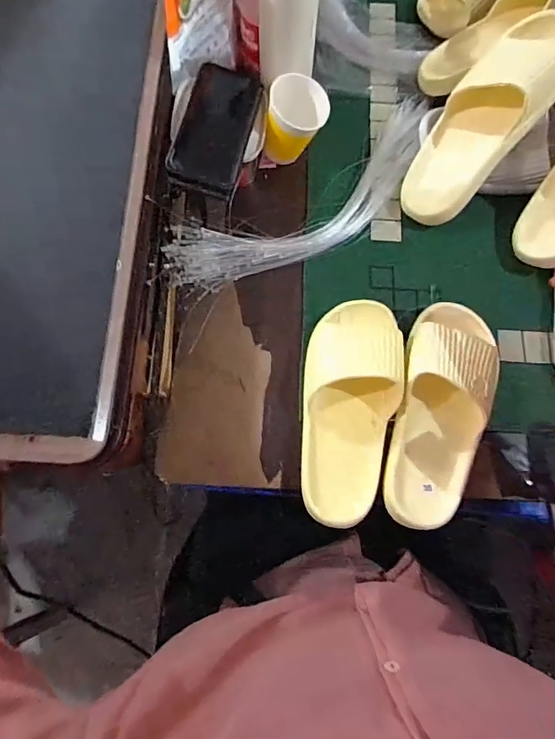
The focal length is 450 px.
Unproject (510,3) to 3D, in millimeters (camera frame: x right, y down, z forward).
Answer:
(290, -455, 553)

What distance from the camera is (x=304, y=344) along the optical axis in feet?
1.709

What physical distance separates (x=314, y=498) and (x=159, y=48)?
524 mm

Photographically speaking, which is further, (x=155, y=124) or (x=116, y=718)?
(x=155, y=124)

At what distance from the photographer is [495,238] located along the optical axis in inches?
22.02

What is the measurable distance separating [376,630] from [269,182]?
521mm

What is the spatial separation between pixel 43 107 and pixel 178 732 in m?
0.589

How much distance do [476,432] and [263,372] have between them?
0.239m

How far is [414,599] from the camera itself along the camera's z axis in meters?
0.433

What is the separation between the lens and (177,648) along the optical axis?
340 millimetres

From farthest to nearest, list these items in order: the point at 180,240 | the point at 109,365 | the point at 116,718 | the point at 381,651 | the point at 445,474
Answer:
the point at 180,240
the point at 445,474
the point at 109,365
the point at 381,651
the point at 116,718

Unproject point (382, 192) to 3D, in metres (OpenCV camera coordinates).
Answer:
(0.135, -0.227, 0.570)

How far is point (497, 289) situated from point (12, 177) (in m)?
0.573

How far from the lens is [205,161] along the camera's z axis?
59.4 cm

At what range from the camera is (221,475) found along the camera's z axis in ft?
1.618

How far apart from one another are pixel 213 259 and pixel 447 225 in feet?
0.979

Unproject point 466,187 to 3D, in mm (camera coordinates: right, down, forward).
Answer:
(219, -211, 516)

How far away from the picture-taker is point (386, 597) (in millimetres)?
418

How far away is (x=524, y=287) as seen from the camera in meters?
0.544

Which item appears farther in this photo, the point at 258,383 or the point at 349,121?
the point at 349,121

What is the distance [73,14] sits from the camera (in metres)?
0.521

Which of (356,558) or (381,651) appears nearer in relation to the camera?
(381,651)

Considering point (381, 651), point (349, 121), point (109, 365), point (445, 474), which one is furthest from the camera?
point (349, 121)
